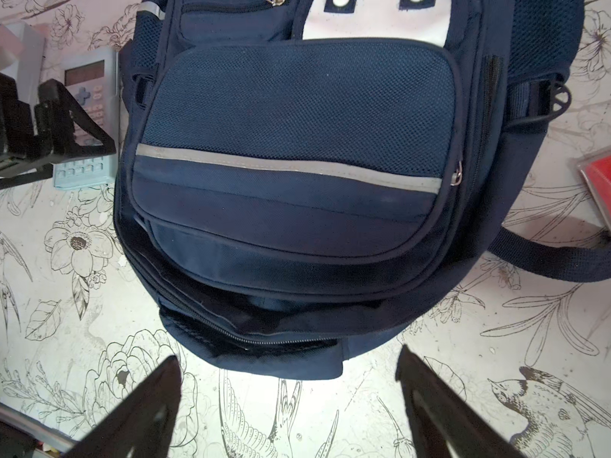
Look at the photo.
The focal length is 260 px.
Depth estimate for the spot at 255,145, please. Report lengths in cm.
Roughly 18.8 cm.
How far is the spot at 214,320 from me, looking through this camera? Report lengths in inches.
Roughly 7.1 in.
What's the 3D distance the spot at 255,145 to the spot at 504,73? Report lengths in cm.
Roughly 18.1 cm.
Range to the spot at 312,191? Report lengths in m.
Roughly 0.169 m.
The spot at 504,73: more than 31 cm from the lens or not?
No.
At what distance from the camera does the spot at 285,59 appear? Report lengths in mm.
Roughly 196 mm.
